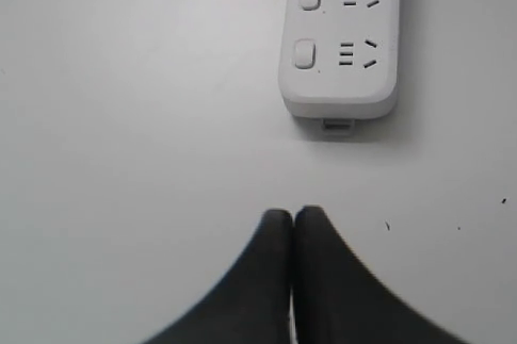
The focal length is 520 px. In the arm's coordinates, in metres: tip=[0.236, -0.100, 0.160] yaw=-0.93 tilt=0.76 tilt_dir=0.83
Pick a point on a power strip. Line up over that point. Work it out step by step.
Power strip: pixel (338, 76)
Spot straight below the gripper: (348, 309)
Gap right in the picture ≈ 0.001 m
Gap up in the picture ≈ 0.128 m
Picture right, in the arm's axes = (cos(yaw), sin(yaw)) = (cos(-0.93), sin(-0.93)) = (0.598, -0.802)
Picture up, in the arm's axes = (-sin(yaw), cos(yaw)) = (0.802, 0.598)
Move = gap right × picture right + gap up × picture up = 0.001 × (0.598, -0.802) + 0.128 × (0.802, 0.598) = (0.103, 0.076) m
Goal = tip + move = (0.236, -0.100) + (0.103, 0.076) = (0.339, -0.024) m
Distance to move = √(0.103² + 0.076²) = 0.128 m
Already lined up (within 0.02 m)? 0.128 ≥ 0.02, so no
